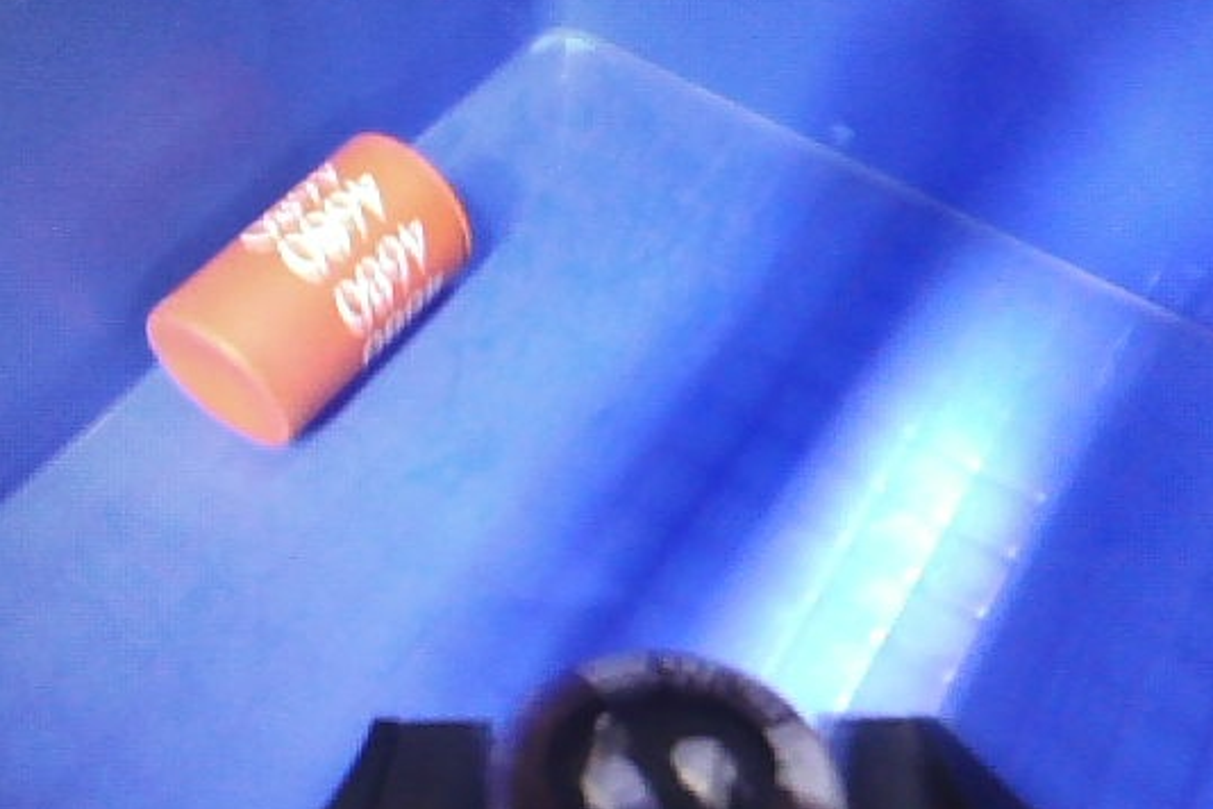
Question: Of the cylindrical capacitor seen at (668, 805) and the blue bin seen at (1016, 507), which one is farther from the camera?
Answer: the blue bin

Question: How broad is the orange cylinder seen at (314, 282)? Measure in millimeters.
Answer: about 48 mm

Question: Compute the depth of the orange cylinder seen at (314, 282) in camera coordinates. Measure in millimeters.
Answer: about 310 mm

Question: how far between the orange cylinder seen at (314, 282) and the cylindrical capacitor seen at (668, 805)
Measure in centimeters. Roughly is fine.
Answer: about 25 cm

